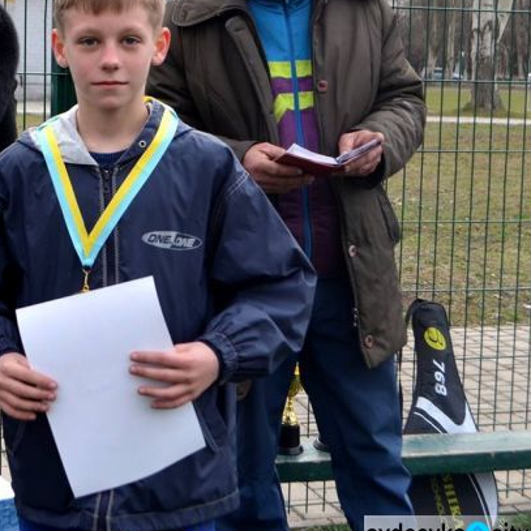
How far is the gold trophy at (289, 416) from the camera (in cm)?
361.7
